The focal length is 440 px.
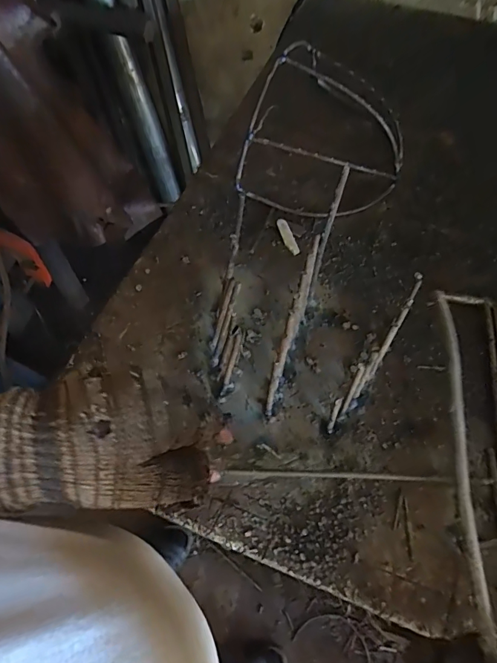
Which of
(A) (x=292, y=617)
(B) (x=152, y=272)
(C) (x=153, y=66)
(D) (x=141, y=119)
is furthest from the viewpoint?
(D) (x=141, y=119)

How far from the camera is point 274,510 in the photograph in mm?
382

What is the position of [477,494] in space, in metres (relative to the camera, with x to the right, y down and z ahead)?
(0.206, 0.146, 0.397)

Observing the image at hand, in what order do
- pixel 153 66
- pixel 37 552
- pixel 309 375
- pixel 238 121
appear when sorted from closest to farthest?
pixel 37 552, pixel 309 375, pixel 238 121, pixel 153 66

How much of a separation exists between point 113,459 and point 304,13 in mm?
848

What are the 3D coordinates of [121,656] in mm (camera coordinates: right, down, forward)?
(-66, 168, 229)

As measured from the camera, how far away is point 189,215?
21.56 inches

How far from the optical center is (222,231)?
0.533m

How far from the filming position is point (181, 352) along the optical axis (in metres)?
0.451

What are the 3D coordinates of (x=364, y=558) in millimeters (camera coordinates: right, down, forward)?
(96, 187, 366)

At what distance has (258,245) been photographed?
0.532 meters

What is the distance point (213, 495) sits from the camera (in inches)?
15.11

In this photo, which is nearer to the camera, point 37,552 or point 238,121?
point 37,552

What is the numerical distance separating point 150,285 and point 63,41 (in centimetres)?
77.2

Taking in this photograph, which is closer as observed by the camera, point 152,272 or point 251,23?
point 152,272

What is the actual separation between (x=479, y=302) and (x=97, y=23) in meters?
0.943

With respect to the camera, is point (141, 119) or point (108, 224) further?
point (141, 119)

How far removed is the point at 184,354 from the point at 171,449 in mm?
156

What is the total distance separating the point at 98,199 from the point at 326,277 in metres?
0.615

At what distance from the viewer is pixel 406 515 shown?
1.263 feet

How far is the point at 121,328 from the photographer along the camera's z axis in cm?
45.9

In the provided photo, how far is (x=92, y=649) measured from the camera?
21.8 cm

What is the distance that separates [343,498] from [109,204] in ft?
2.619
